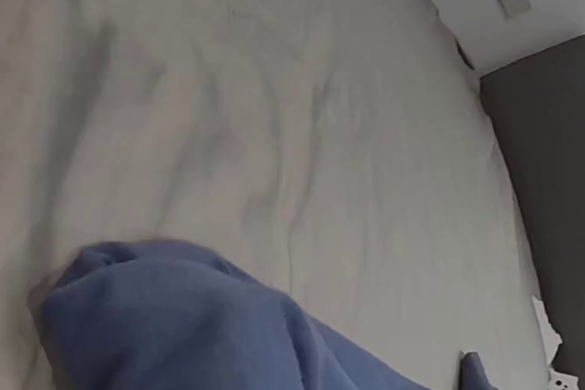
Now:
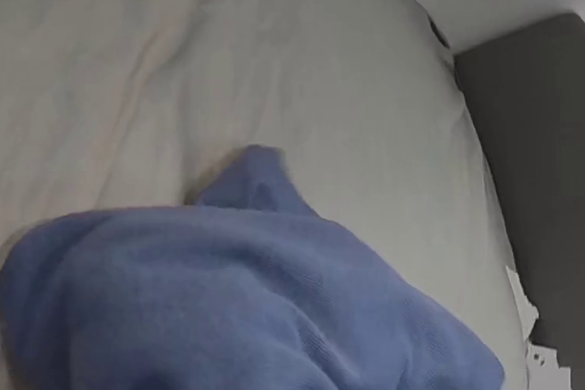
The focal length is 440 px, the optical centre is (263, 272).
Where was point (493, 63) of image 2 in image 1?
[518, 87]
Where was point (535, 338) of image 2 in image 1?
[558, 365]
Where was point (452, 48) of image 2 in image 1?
[478, 70]
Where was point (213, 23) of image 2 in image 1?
[319, 138]
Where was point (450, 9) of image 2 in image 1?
[476, 31]
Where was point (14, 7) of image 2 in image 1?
[181, 173]
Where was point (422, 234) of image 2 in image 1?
[470, 293]
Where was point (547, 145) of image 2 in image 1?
[570, 171]
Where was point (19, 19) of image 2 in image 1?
[188, 187]
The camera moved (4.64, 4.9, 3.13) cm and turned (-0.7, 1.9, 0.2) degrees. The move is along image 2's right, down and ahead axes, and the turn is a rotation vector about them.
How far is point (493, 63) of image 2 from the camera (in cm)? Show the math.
Same point in image 1: (518, 87)
Lens distortion: too large to triangulate
Depth ≈ 122.3 cm
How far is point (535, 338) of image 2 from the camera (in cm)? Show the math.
Same point in image 1: (558, 365)
Lens distortion: too large to triangulate
Depth ≈ 88.4 cm
